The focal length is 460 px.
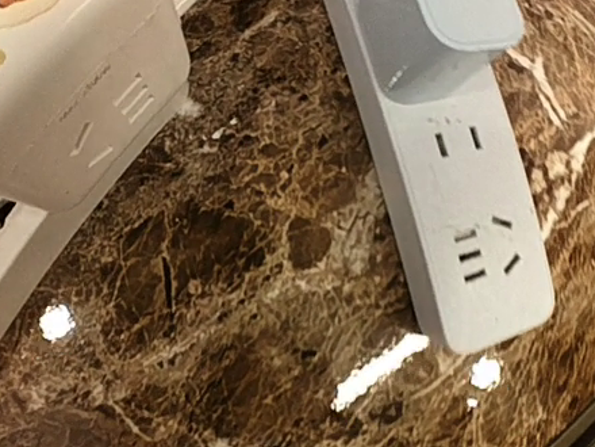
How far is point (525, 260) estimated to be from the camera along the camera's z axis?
0.448 ft

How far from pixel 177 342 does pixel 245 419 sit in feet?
0.115

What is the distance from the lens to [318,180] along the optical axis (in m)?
0.159

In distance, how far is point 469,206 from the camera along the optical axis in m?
0.136

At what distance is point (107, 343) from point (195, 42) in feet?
0.361

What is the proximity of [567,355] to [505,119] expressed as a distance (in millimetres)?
102

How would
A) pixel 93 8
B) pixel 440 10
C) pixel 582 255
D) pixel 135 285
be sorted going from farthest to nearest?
pixel 582 255 > pixel 135 285 > pixel 440 10 > pixel 93 8

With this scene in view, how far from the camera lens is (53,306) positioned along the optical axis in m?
0.145

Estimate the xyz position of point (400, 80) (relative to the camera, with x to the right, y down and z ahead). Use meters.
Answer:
(0.028, -0.040, 0.123)

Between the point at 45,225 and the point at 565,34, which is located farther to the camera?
the point at 565,34

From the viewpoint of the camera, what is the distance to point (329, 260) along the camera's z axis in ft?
0.515

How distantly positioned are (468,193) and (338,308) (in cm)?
5.8

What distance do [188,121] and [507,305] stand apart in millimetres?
122

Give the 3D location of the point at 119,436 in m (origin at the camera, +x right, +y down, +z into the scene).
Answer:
(-0.063, 0.074, 0.143)

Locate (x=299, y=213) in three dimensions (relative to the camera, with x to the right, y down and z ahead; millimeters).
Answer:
(1, -3, 157)

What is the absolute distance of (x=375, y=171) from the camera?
0.161 meters

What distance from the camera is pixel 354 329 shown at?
0.156 meters

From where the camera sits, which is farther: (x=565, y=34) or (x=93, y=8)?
(x=565, y=34)

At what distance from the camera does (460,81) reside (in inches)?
4.89

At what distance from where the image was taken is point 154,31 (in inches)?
3.35

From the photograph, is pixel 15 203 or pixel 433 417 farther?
pixel 433 417

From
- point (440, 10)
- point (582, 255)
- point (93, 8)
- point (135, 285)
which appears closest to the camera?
point (93, 8)

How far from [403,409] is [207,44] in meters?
0.150
